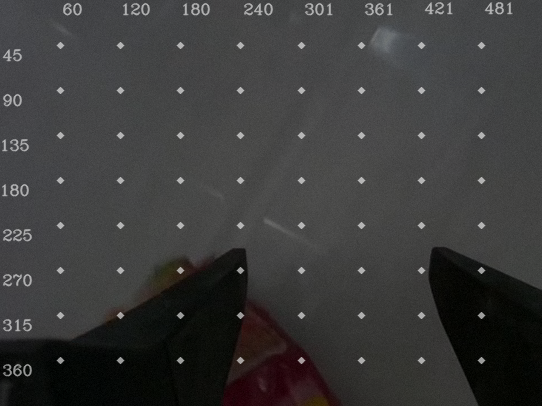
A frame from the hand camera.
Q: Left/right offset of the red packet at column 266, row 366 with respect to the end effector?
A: left by 2.5 cm
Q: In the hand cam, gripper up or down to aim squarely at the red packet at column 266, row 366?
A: down
